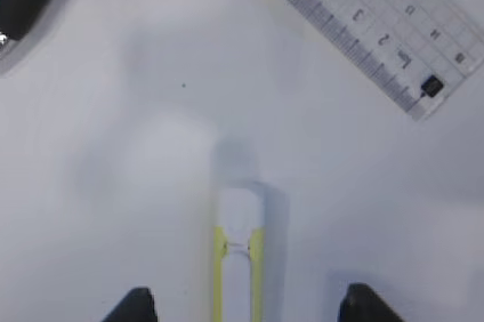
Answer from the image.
Q: Along the approach direction, how far must the gripper still advance to reach the yellow utility knife at 241,203 in millimetres? Answer in JSON.
A: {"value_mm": 48}
